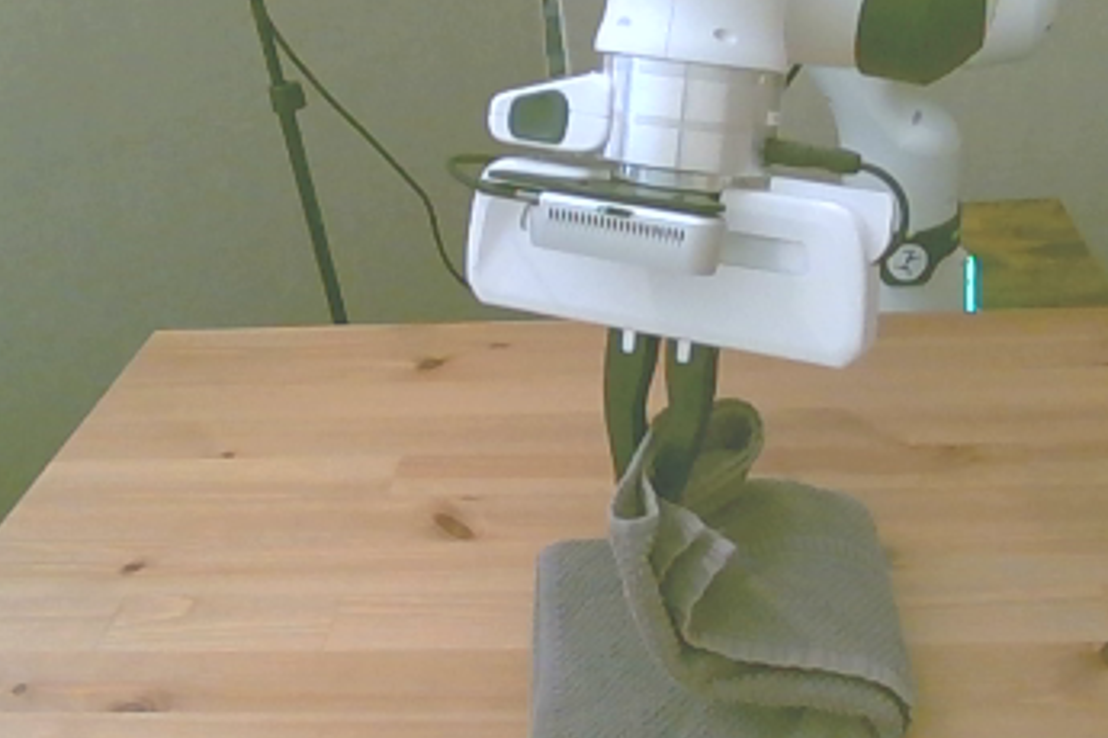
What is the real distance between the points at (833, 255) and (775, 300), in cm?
3.4
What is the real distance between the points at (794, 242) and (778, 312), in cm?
3.3
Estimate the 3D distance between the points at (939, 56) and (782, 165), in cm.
10.4
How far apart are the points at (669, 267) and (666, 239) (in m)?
0.013
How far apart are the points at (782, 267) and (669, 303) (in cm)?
5.7
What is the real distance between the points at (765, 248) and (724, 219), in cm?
2.3
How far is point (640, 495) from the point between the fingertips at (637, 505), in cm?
1.6
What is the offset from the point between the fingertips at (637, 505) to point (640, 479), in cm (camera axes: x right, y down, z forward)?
0.3, -1.4, -1.7
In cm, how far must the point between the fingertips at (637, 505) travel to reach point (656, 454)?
3.7
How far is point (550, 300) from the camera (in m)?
0.603
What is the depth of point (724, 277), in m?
0.570
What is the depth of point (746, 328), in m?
0.572
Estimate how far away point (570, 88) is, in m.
0.555
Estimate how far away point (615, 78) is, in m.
0.541
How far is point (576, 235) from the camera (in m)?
0.590
